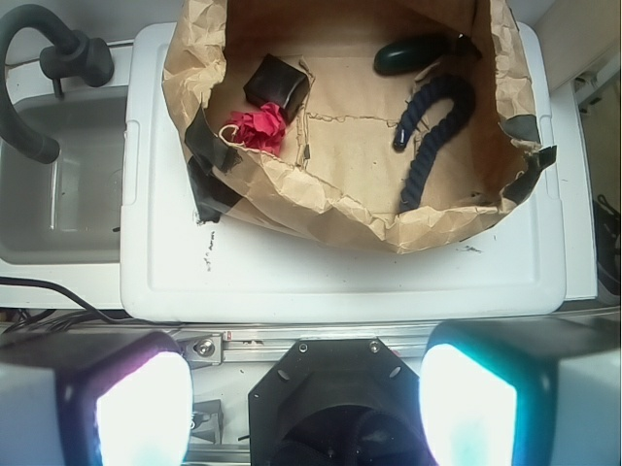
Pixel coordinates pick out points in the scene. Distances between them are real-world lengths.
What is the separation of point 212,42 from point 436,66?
0.227m

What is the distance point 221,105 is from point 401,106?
0.175 meters

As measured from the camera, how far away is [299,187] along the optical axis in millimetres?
189

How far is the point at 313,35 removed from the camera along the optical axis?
30.4 cm

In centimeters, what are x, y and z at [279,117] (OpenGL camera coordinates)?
(-1.4, 10.8, -28.8)

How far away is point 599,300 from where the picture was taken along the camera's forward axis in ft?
0.996

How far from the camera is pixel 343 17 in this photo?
29.3 cm

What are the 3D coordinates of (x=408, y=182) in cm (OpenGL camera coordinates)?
(10.5, 5.2, -29.5)

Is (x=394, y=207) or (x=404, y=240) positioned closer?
(x=404, y=240)

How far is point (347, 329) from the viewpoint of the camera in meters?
0.301

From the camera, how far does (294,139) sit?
0.303 m

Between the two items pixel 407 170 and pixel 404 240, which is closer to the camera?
pixel 404 240

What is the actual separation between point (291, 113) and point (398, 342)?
23.8 centimetres

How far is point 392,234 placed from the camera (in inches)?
7.85

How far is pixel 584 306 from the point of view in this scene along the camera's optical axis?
305mm

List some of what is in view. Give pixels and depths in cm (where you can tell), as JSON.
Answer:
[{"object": "red paper wad", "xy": [259, 128], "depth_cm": 27.6}, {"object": "navy rope", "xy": [451, 126]}, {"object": "black box", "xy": [276, 82]}, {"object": "white counter", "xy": [341, 272]}, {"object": "brown paper bag", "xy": [292, 189], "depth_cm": 18.9}]

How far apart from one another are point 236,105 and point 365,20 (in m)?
0.147

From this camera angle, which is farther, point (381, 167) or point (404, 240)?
point (381, 167)
